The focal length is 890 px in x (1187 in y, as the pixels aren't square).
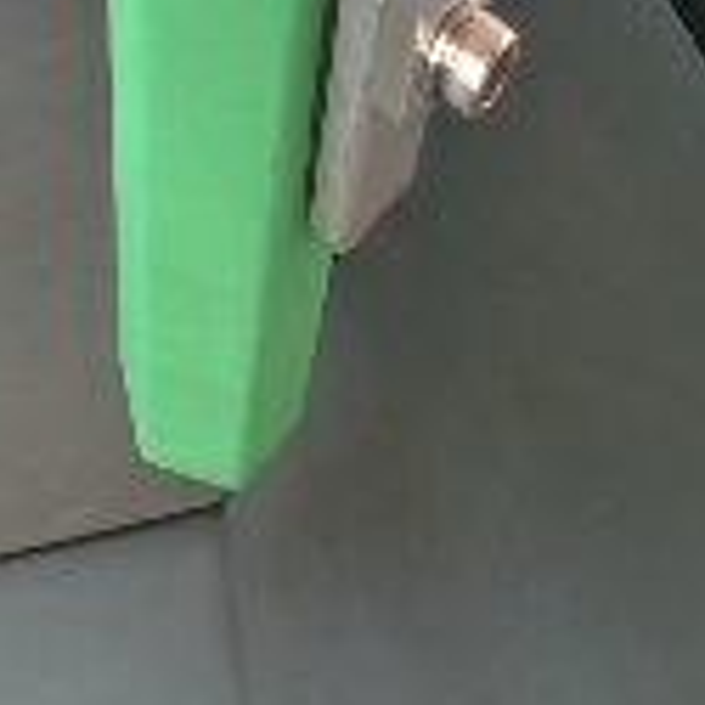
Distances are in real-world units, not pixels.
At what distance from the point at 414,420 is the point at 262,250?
14.4 centimetres

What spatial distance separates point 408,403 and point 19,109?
0.497 feet

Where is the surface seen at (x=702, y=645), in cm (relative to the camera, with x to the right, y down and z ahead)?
(8.2, 5.2, 22.9)

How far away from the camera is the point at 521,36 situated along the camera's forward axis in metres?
0.302

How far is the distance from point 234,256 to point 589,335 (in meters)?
0.138

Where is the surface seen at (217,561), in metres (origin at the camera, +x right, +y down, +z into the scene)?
(-0.052, 0.060, 0.338)

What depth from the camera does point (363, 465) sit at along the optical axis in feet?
0.989

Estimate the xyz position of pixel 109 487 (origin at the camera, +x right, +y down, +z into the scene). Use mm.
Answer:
(-91, 38, 324)

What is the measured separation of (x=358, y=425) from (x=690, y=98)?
12.5 cm

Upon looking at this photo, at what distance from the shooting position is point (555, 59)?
11.48 inches

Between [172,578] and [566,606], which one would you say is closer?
[566,606]

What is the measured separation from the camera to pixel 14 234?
0.296 m

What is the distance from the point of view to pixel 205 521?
34.3 cm

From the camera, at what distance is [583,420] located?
259mm

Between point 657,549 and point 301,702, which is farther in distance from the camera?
point 301,702

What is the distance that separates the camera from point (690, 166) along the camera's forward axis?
10.12 inches

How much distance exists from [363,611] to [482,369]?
0.068 m

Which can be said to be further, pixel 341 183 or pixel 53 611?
pixel 53 611

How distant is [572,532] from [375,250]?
0.105 metres

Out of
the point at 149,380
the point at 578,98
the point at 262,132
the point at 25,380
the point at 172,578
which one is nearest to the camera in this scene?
the point at 262,132

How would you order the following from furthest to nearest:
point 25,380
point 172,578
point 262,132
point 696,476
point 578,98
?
point 172,578
point 25,380
point 578,98
point 696,476
point 262,132

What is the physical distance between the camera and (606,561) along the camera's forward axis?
24.7 centimetres

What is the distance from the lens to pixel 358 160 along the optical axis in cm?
13.9
